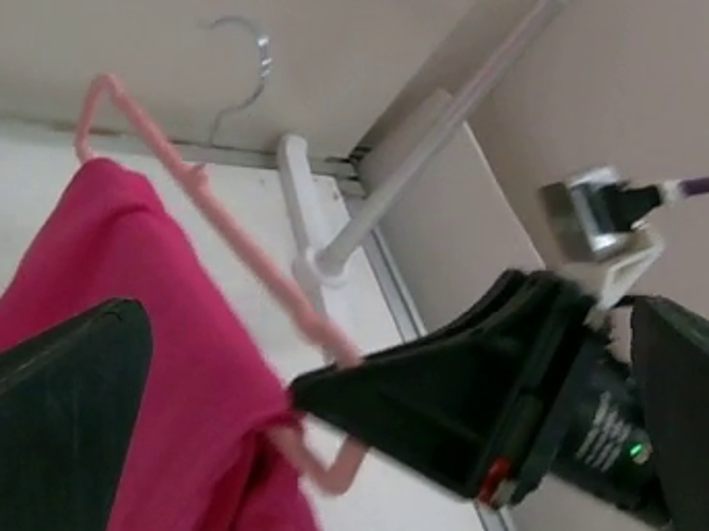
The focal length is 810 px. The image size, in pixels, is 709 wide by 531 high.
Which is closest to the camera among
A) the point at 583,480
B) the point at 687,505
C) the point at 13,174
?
the point at 687,505

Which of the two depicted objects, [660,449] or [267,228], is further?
[267,228]

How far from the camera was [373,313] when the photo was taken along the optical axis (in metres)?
0.914

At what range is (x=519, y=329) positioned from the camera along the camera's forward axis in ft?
1.103

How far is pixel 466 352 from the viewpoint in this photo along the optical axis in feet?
1.114

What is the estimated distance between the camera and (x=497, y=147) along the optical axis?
1.016 m

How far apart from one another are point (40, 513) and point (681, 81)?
2.763 feet

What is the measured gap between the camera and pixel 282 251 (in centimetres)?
88.5

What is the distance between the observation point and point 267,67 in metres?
0.814

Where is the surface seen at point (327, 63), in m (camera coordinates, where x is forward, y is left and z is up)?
(0.877, 0.028, 0.221)

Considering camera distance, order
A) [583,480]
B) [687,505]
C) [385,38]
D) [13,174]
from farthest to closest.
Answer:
[385,38] → [13,174] → [583,480] → [687,505]

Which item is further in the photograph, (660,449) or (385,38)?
(385,38)

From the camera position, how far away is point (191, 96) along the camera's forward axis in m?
0.850

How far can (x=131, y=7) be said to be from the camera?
71.9 centimetres

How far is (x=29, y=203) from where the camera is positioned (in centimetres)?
73.6

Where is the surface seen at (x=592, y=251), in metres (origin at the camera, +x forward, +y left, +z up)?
(0.354, -0.106, 0.007)

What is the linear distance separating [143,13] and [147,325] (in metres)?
0.638

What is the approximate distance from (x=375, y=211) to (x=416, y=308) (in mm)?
216

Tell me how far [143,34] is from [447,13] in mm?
329

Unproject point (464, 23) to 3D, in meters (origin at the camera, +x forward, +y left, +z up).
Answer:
(0.915, -0.127, 0.280)

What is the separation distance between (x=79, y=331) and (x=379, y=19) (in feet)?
2.529

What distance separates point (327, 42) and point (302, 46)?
0.089 ft

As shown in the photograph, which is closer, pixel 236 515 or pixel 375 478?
pixel 236 515
